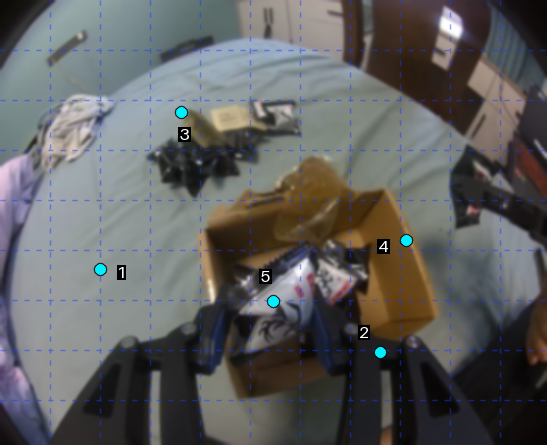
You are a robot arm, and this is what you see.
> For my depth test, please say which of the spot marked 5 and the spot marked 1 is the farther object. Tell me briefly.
The spot marked 1.
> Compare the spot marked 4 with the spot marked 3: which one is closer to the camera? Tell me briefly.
The nearer one is the spot marked 4.
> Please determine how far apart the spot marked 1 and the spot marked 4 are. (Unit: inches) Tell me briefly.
It's about 14.3 inches.
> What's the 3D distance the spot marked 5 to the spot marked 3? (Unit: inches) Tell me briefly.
Just about 17.1 inches.
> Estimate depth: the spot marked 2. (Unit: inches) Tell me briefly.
Estimated at 2.5 inches.
